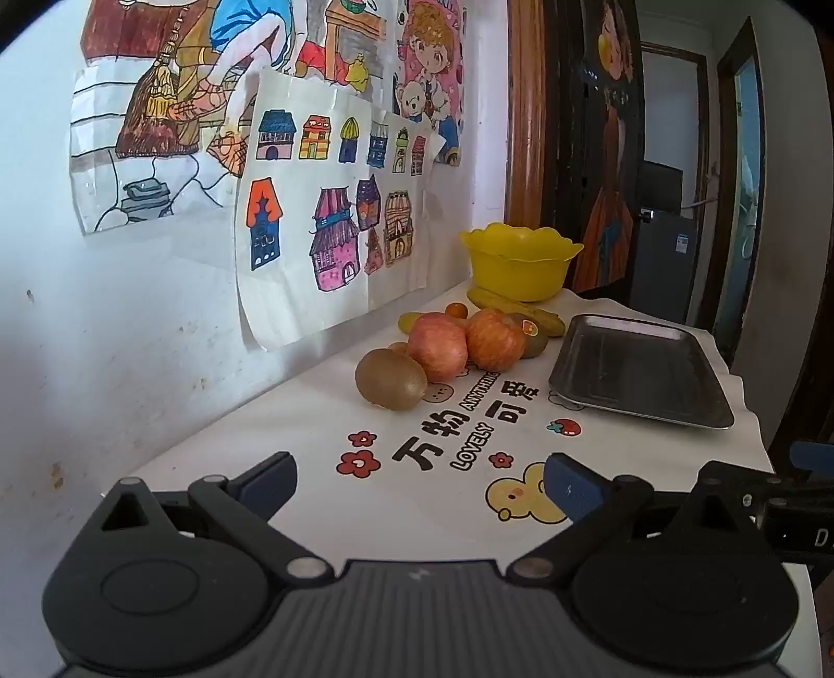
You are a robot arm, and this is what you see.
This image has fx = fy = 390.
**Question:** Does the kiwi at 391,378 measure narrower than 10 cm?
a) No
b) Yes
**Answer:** b

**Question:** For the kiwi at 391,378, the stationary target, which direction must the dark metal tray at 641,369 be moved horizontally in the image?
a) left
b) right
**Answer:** a

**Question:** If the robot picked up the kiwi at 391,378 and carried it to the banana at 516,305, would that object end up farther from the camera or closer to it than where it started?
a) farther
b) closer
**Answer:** a

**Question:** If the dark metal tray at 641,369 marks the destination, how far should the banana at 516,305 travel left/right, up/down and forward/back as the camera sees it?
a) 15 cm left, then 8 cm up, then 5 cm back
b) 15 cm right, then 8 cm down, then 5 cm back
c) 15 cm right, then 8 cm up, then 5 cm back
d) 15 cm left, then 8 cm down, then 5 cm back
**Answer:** b

